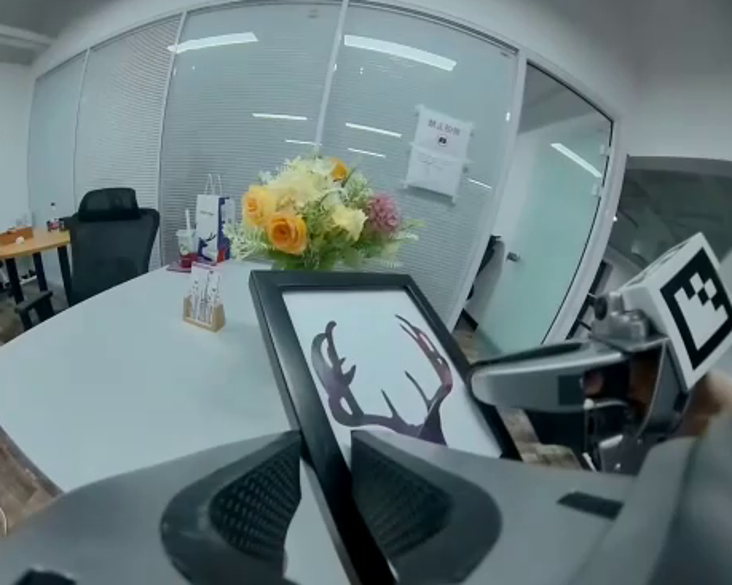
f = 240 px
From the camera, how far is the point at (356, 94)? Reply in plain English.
Depth: 46in.
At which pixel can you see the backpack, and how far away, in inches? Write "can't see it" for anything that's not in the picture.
can't see it
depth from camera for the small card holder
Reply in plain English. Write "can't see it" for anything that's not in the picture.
About 19in.
